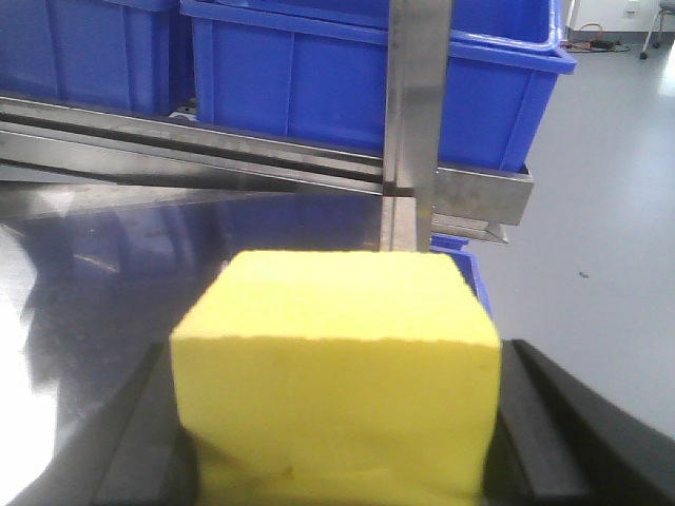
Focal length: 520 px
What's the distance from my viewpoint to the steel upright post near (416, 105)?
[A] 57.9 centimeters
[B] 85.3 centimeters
A
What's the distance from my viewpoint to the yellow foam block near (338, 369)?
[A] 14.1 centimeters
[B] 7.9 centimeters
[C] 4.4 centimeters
B
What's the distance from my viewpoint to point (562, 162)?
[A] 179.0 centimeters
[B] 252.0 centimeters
B
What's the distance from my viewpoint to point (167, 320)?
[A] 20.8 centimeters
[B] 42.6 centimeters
B
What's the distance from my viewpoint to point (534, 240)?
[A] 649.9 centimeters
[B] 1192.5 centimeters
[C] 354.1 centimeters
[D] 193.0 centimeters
D
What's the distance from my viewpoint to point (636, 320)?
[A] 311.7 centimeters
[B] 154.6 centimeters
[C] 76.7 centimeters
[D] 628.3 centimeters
B
